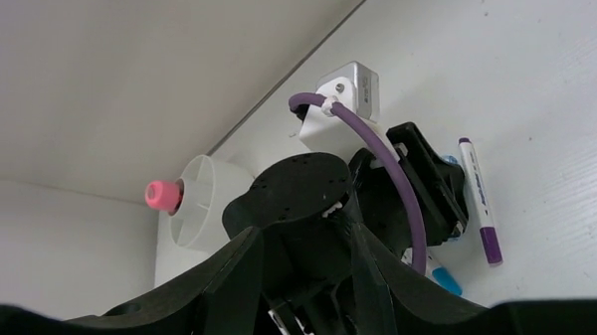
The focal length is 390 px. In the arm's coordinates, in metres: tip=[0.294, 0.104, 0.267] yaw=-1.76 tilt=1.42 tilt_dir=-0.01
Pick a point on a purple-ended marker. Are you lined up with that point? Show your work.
Purple-ended marker: at (468, 152)
Going straight down, the gripper lands at: (556, 302)
Error right in the picture ≈ -0.040 m
Error up in the picture ≈ 0.144 m
Picture right, in the arm's axes = (cos(yaw), sin(yaw)) = (cos(-1.76), sin(-1.76)) = (-0.188, -0.982)
Picture up, in the arm's axes = (-sin(yaw), cos(yaw)) = (0.982, -0.188)
Move = error right × picture right + error up × picture up = -0.040 × (-0.188, -0.982) + 0.144 × (0.982, -0.188) = (0.149, 0.012) m
Target = tip + move = (0.294, 0.104) + (0.149, 0.012) = (0.443, 0.116) m
Distance to move = √(0.149² + 0.012²) = 0.149 m
Lined up (within 0.02 m)? 0.149 ≥ 0.02, so no
